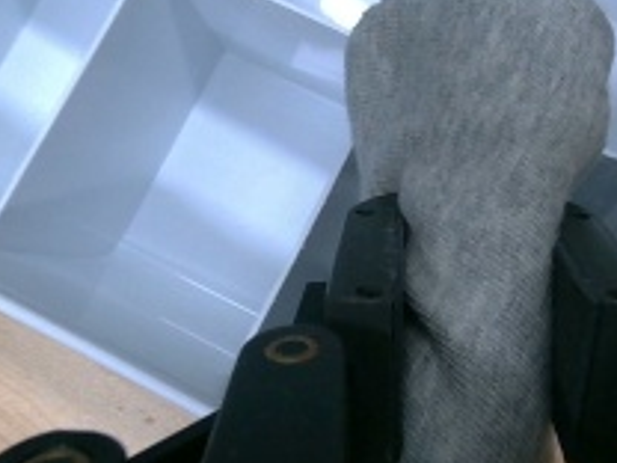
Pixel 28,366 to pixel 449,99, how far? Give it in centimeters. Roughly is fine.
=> ~17 centimeters.
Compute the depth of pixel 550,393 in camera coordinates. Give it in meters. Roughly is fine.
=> ~0.08 meters.
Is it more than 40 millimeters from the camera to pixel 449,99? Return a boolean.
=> True
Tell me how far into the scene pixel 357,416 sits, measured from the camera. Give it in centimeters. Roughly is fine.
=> ~8 centimeters.
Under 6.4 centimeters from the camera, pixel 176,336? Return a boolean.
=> False
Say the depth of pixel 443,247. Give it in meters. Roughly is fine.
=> ~0.08 meters.
